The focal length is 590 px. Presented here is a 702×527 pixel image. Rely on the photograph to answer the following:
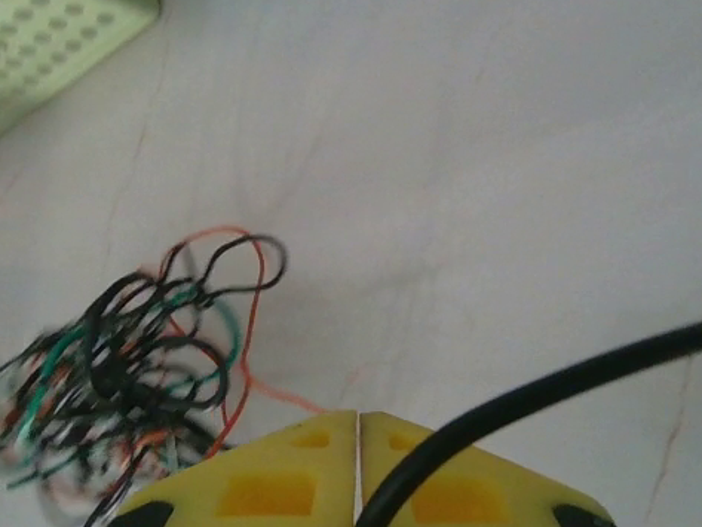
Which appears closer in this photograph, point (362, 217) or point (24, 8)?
point (362, 217)

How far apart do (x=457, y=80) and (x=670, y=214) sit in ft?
0.254

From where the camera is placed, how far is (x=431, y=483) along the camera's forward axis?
0.072 meters

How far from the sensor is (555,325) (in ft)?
0.571

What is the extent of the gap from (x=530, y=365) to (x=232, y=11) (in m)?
0.192

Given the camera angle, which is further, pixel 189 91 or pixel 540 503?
pixel 189 91

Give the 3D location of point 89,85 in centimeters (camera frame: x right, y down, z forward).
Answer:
(-14.4, -9.9, 31.6)

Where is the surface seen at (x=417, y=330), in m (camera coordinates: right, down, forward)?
(0.023, 0.023, 0.201)

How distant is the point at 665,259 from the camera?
6.15 inches

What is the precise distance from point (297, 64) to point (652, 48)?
130mm

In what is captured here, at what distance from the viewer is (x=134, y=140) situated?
29.3cm

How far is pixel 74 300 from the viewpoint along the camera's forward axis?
0.326 meters

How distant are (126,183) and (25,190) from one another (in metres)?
0.107

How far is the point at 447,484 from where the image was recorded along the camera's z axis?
0.073 metres

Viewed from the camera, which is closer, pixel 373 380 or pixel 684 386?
pixel 684 386

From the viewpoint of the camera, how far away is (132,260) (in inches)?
11.60

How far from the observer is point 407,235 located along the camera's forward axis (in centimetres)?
20.2
